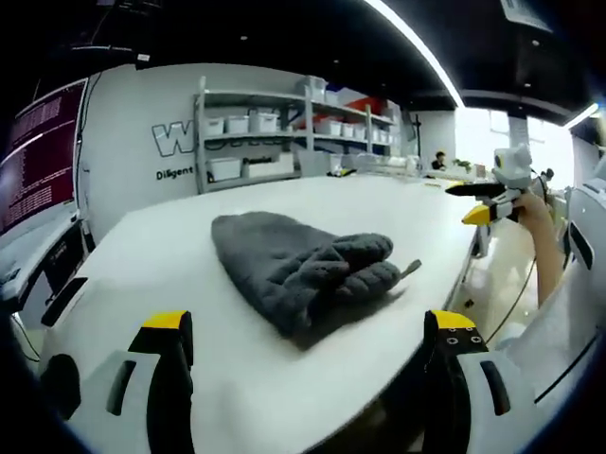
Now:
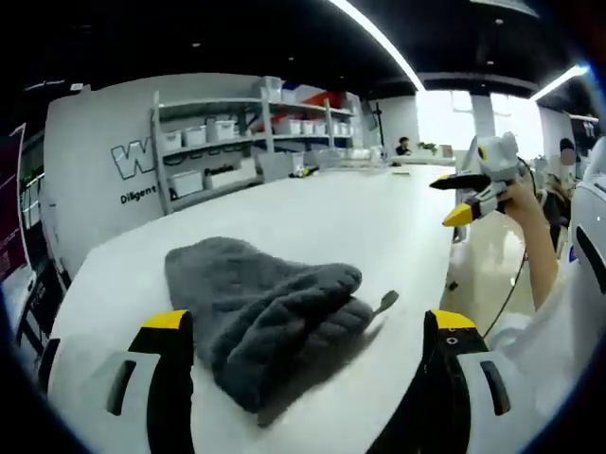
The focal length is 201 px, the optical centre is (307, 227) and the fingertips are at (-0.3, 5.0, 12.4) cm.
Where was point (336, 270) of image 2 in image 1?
[373, 236]
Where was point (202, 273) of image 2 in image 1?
[249, 234]
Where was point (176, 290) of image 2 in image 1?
[222, 247]
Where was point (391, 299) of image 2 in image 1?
[416, 265]
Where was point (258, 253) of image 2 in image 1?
[301, 225]
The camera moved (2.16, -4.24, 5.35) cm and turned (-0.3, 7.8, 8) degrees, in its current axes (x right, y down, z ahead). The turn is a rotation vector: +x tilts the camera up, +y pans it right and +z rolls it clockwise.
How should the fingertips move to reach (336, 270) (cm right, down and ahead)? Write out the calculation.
Same point in image 1: (373, 236)
Lens distortion: small
With the camera's turn undone = (373, 236) rotated by (0.3, -7.8, -8) degrees = (344, 228)
Shift in y = 228 - 270 = -42 px
Pixels from centre = 228 - 227 = 1 px
Depth = (focal length * move down - pixels from centre * move ahead) / shift = (201 * (-4.24) - 1 * 5.35) / (-42) = (-852.24 - 5.35) / (-42) = -857.59 / (-42) = 20.4 cm
Right of the camera = (x - centre x) * depth / focal length = (336 - 307) * 20.4 / 201 = 2.9 cm
Down from the camera = (y - centre y) * depth / focal length = (270 - 227) * 20.4 / 201 = 4.4 cm
Offset = (right, down, depth) - fingertips = (2.9, 4.4, 20.4) - (-0.3, 5.0, 12.4) = (3.2, -0.6, 8.0) cm
Would the fingertips close on that exact spot? no
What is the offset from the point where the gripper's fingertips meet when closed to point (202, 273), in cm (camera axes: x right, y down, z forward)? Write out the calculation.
Same point in image 1: (249, 234)
Lens distortion: too large to triangulate
Depth by eye: about 26.6 cm
Right of the camera: about -15.7 cm
Down from the camera: about 7.0 cm
Offset = (right, down, depth) - fingertips = (-15.7, 7.0, 26.6) - (-0.3, 5.0, 12.4) = (-15.4, 2.0, 14.2) cm
Would the fingertips close on that exact spot? no
